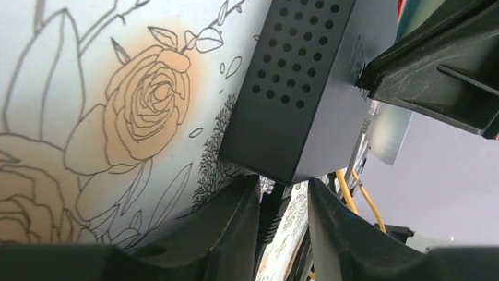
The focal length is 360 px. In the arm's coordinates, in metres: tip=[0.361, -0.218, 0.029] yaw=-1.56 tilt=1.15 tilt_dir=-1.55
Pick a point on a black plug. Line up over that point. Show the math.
Black plug: at (271, 202)
Going straight down, the gripper lands at: (254, 172)
Error right in the image: about -0.010 m (measured parallel to the ground, though from here the point appears right of the landing spot)
Error up in the image: about 0.001 m
Image right, in the arm's axes = (cos(yaw), sin(yaw)) = (cos(-1.56), sin(-1.56)) = (0.011, -1.000)
Image up, in the arm's axes = (-sin(yaw), cos(yaw)) = (1.000, 0.011)
Move = error right * image right + error up * image up = -0.010 * (0.011, -1.000) + 0.001 * (1.000, 0.011) = (0.001, 0.010) m
Target = tip + move = (0.361, -0.218) + (0.001, 0.010) = (0.362, -0.208) m
Length of the move = sqrt(0.001^2 + 0.010^2) = 0.010 m
Lined up to begin with (within 0.02 m)? 0.010 < 0.02, so yes
